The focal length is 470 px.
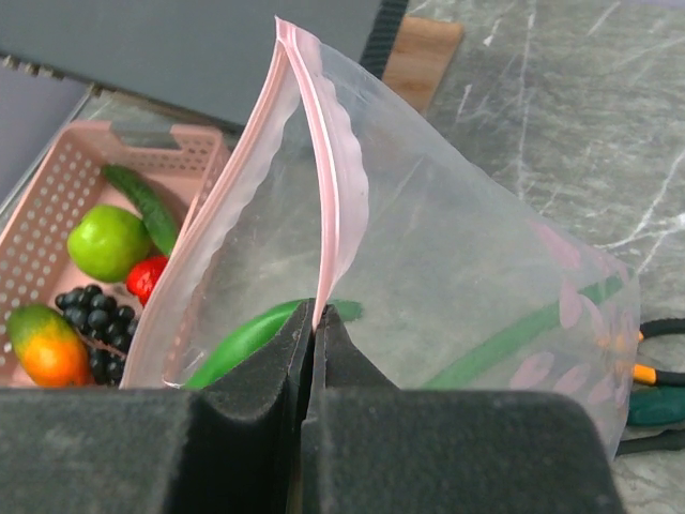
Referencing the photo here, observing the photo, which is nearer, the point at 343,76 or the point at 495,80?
the point at 343,76

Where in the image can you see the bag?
[451,257]

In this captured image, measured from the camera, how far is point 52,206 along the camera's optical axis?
1.680ft

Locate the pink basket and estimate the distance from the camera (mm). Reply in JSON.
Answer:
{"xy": [21, 247], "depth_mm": 486}

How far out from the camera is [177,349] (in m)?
0.183

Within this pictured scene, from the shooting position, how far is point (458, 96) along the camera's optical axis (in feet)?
1.732

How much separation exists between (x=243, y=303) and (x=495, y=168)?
1.211 ft

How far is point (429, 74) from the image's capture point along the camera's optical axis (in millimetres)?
534

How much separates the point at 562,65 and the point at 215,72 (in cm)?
41.7

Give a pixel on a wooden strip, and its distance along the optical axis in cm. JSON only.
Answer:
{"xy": [423, 42], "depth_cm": 55.8}

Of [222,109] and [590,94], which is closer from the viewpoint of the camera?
[222,109]

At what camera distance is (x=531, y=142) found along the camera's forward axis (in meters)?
0.485

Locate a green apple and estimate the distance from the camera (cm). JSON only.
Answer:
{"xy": [108, 241], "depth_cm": 44.9}

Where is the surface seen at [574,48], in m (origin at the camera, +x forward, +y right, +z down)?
(0.525, 0.262, -0.236)

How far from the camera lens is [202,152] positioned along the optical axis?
1.594 ft

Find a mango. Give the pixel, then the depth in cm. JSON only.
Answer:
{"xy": [44, 346], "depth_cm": 42.4}

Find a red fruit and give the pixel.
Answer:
(149, 277)

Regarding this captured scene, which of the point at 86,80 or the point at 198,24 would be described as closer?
the point at 198,24

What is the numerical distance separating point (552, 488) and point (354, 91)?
0.149 meters

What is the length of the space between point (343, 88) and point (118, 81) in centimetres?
21.3

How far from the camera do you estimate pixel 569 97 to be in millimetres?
498

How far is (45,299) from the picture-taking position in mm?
515

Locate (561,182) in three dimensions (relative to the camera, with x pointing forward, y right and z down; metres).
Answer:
(0.460, 0.216, -0.073)
